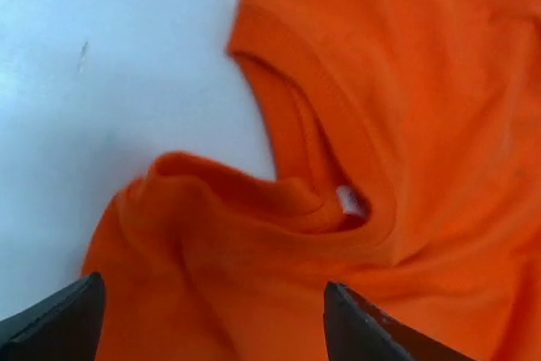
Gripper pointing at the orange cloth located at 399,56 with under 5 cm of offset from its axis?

no

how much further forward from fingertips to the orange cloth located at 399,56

roughly 0.154 m

